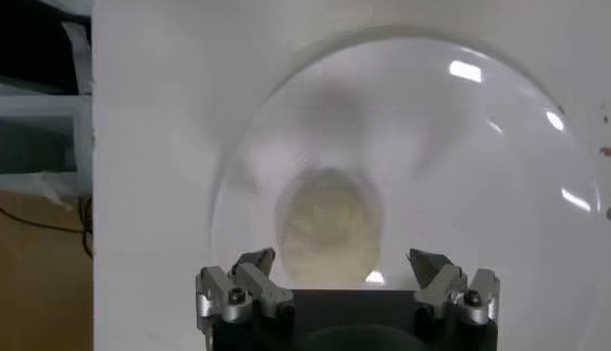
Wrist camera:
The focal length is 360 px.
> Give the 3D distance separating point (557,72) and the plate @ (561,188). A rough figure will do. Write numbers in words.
One hundred five millimetres
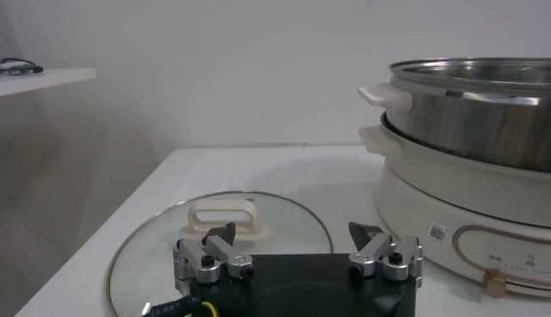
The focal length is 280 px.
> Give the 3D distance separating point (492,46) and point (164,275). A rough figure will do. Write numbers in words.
Seven hundred seventy-six millimetres
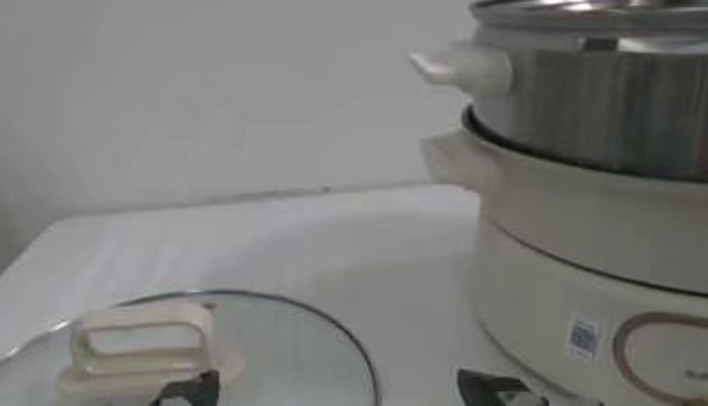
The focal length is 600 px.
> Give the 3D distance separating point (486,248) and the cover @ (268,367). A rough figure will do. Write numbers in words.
One hundred sixty-seven millimetres
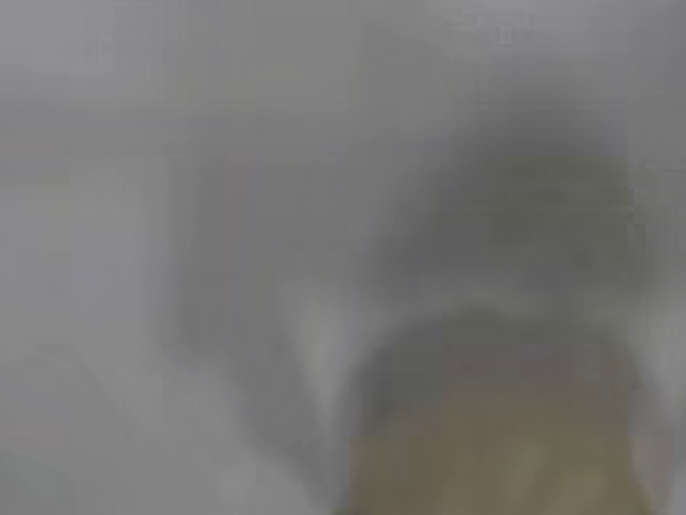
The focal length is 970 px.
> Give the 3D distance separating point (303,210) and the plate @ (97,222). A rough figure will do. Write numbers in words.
Fifty millimetres
